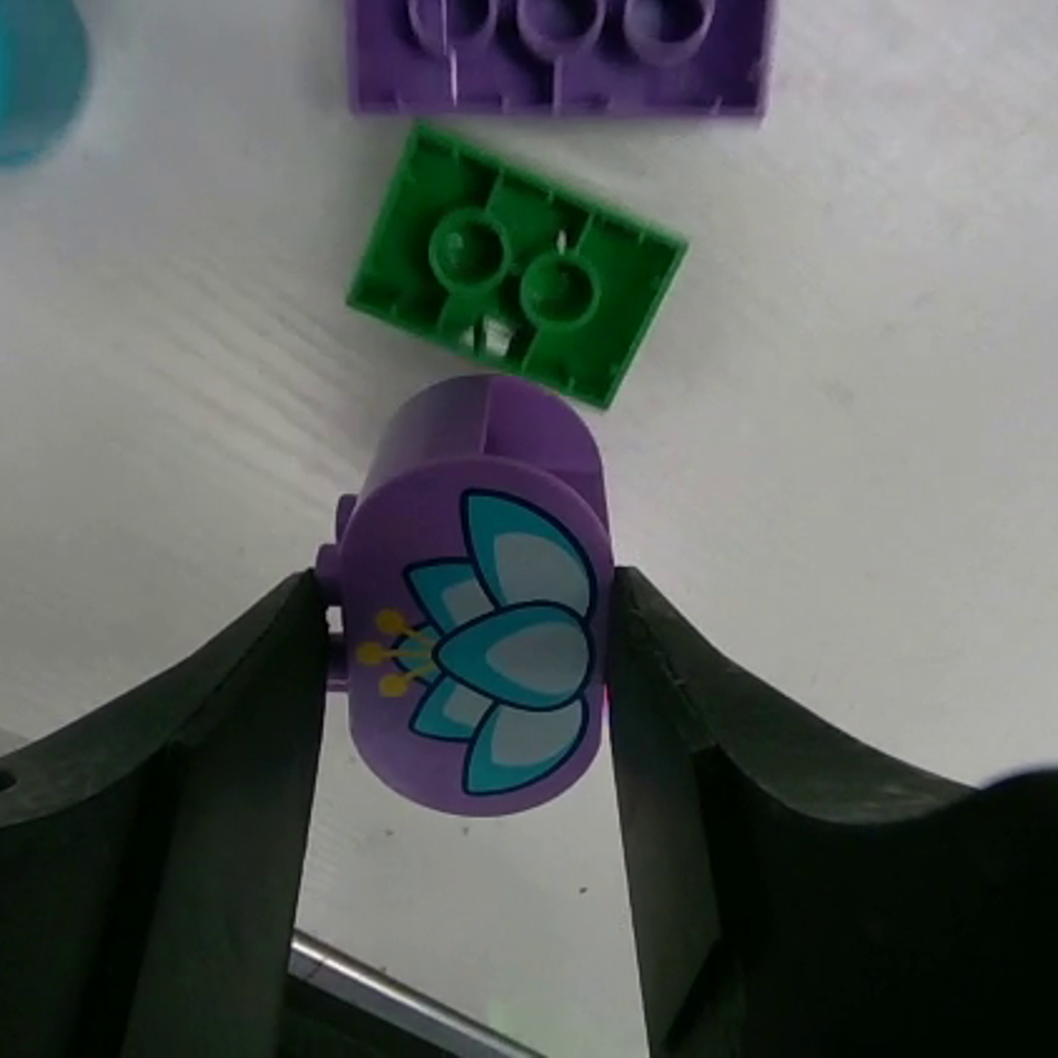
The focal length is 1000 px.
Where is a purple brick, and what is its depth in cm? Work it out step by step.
Pixel: (490, 3)
Opposite edges: (349, 1), (770, 12)
Apparent size = √((770 − 349)² + (12 − 1)²) = 421 px
Actual size ≈ 6.2 cm
Distance from the camera = focal length × actual size ÷ apparent size = 1000 × 6.2 ÷ 421 = 14.7 cm
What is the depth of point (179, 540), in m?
0.202
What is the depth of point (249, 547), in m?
0.202
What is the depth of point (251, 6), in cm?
16.4
